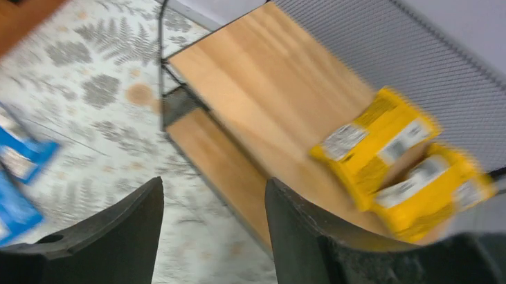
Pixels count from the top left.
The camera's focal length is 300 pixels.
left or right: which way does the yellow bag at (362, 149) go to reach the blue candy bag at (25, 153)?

Left.

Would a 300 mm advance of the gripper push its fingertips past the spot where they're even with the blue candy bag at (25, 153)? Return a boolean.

True

